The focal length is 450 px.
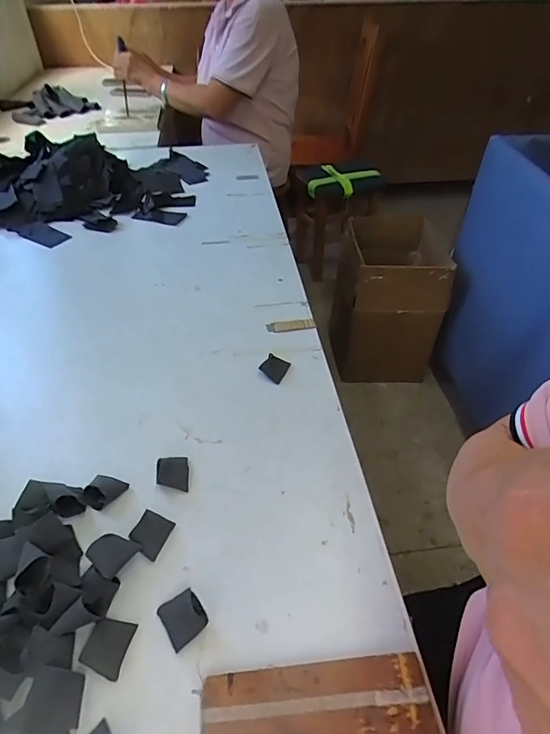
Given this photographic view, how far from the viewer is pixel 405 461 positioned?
1524mm

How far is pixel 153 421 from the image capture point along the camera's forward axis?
0.575 meters

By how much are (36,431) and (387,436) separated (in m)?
1.258

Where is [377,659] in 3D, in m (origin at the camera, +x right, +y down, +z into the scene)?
(0.087, 0.247, 0.377)

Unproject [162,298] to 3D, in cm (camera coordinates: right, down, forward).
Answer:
(-19.5, -11.9, 77.2)

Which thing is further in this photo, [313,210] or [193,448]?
[313,210]

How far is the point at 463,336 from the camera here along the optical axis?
1513 mm

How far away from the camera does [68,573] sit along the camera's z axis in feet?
1.362

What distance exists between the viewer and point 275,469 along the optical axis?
53.0cm

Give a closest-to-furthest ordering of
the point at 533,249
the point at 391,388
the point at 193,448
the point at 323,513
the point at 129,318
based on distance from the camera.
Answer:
the point at 323,513, the point at 193,448, the point at 129,318, the point at 533,249, the point at 391,388

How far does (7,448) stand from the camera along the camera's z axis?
0.549 meters

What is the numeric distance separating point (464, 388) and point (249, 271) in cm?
88.6

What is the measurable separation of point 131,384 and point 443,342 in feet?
4.135

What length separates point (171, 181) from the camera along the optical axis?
44.37 inches

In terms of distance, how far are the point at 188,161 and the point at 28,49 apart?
1.449 m

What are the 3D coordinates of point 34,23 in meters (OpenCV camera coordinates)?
(-1.048, -1.498, 1.947)

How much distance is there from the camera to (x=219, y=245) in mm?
910

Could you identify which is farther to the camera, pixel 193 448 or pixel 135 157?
pixel 135 157

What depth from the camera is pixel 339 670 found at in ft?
1.213

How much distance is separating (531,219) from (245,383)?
3.488ft

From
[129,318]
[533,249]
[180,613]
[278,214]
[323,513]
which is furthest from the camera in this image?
[533,249]

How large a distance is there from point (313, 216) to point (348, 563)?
6.731 ft

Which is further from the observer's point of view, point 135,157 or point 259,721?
point 135,157
